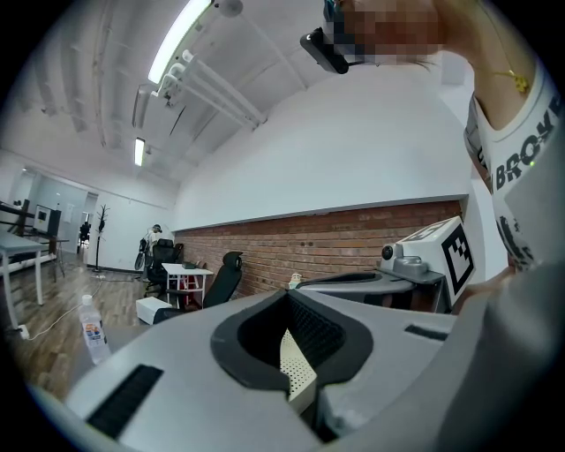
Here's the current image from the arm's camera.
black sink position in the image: No black sink in this image
brick wall pixel: (353, 247)
